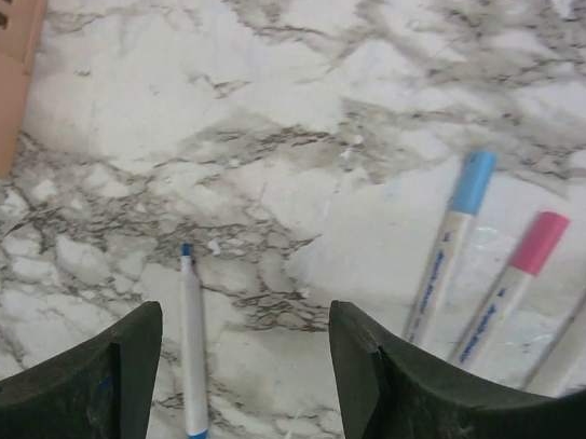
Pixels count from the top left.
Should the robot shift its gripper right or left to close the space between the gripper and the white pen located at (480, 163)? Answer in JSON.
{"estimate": "right"}
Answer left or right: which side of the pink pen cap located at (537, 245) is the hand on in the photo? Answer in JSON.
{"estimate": "left"}
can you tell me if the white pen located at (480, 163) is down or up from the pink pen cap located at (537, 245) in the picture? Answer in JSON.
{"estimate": "up"}
